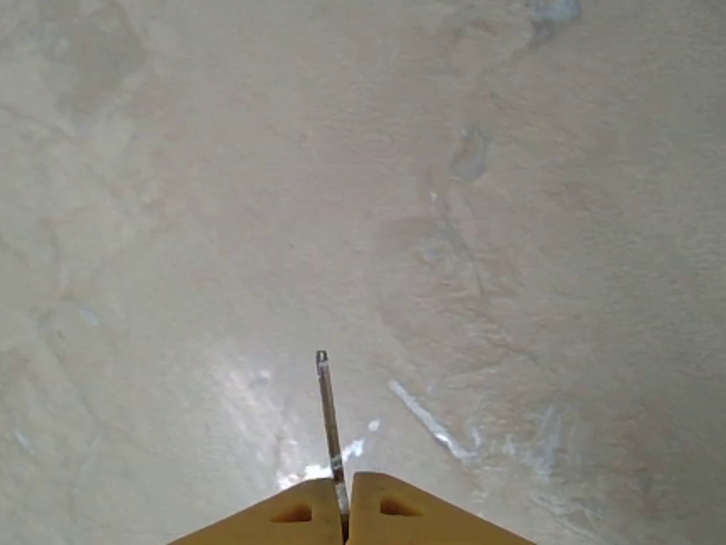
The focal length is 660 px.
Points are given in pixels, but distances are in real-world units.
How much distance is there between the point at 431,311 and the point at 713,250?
6.2cm

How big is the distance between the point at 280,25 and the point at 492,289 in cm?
10.6

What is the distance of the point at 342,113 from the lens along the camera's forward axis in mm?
184

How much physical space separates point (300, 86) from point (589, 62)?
0.080m

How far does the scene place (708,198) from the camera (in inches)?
5.54

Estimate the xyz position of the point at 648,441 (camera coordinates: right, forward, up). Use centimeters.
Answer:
(5.9, 13.7, -3.5)

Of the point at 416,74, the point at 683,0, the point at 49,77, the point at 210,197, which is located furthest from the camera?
the point at 49,77

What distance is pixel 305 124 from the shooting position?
0.618ft

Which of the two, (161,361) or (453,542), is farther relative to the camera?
(161,361)

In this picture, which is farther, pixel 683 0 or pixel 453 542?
pixel 683 0

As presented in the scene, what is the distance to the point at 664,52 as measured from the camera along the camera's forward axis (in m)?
0.150

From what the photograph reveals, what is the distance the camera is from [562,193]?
15.4cm

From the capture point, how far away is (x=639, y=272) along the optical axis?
144 millimetres

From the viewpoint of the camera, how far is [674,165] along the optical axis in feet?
0.475

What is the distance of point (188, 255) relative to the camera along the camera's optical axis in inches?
7.80

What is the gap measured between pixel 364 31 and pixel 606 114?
72 millimetres

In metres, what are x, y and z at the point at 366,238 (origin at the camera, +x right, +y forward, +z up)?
(0.001, 0.173, 0.009)

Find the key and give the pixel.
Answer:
(329, 418)
